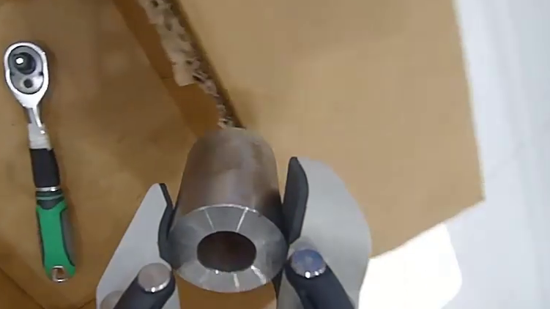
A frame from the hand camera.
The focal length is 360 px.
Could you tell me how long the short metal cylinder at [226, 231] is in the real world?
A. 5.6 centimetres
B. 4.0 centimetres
A.
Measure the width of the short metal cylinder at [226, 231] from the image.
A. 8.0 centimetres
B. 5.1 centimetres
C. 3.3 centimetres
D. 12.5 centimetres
C.
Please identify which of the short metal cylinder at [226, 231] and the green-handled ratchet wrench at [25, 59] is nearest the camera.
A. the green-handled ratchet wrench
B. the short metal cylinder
B.
